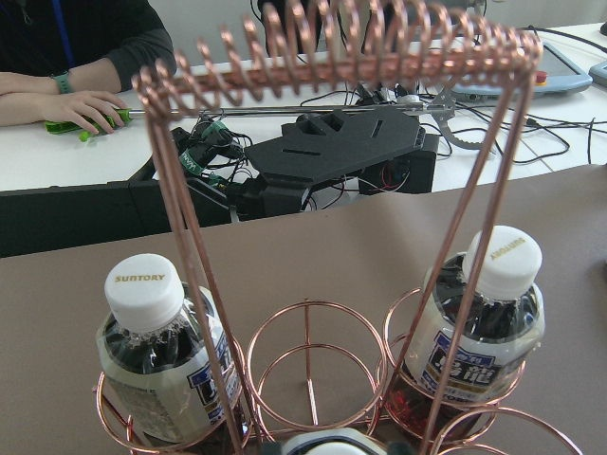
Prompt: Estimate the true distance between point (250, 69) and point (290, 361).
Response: That's roughly 0.33 m.

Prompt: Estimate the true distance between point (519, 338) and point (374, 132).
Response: That's roughly 0.45 m.

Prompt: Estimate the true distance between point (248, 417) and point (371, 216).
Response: That's roughly 0.28 m.

